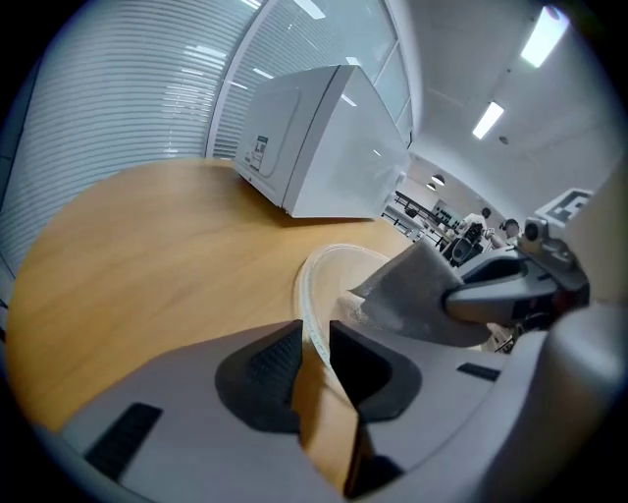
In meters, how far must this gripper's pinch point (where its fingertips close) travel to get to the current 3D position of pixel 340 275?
0.089

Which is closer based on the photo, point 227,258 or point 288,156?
point 227,258

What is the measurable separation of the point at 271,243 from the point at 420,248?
17.5 centimetres

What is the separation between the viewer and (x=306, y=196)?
223 mm

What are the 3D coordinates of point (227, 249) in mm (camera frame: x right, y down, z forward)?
(-104, -2, 159)

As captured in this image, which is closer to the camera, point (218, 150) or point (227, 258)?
point (227, 258)

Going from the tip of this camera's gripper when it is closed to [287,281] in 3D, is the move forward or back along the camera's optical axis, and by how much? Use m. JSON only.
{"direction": "forward", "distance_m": 0.049}

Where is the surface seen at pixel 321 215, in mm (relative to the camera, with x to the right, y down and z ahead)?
(11, -69, 283)

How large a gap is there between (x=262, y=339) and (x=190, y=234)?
0.539 feet

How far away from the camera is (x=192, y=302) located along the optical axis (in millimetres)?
99

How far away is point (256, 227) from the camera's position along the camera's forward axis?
0.216 metres

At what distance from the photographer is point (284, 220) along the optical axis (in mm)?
266

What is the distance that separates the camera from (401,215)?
1382 mm

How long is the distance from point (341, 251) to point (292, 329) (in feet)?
0.555

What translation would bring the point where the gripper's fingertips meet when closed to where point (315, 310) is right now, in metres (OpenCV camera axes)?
(-0.008, 0.003, 0.024)

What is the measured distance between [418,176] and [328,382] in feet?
17.987

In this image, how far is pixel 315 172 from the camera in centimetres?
20.1

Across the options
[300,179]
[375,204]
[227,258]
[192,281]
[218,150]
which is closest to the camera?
[192,281]

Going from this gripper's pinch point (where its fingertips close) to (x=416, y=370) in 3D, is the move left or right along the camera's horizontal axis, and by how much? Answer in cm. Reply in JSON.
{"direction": "right", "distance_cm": 3.0}

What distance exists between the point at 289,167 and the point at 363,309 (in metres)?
0.222

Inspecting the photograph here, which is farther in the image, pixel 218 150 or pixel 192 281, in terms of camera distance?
pixel 218 150

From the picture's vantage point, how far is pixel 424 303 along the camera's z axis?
4.52 inches

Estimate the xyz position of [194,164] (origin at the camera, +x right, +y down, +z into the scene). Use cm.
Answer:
(-37.1, -26.6, 34.2)

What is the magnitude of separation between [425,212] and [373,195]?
4.623 m

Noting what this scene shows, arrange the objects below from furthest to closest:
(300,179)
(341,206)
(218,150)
1. (218,150)
2. (341,206)
3. (300,179)

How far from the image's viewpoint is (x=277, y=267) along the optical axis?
0.554 ft

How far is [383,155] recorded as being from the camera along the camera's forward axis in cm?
28.6
